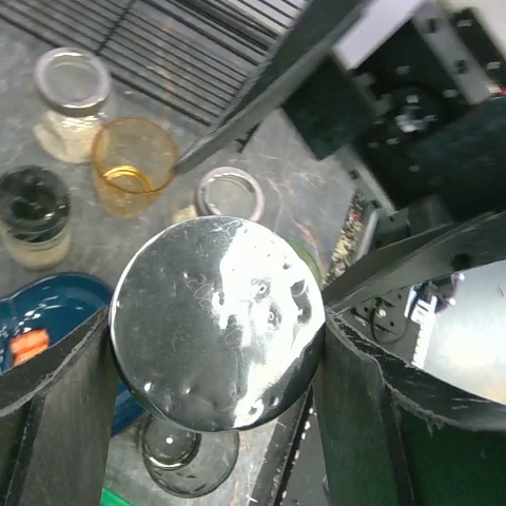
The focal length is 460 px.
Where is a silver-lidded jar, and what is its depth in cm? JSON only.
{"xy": [72, 76], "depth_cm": 42.9}
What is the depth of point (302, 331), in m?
0.118
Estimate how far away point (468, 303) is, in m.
0.630
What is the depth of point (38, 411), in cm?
6.9
